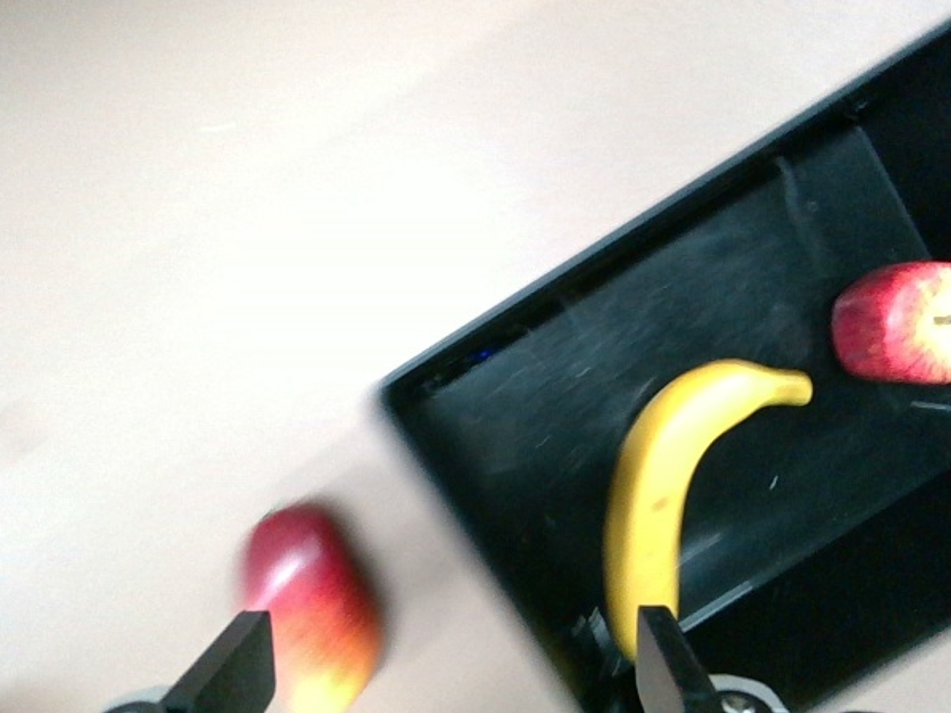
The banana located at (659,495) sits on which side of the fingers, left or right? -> Right
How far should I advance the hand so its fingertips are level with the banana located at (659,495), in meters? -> 0.171 meters
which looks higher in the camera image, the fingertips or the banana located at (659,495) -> The banana located at (659,495)
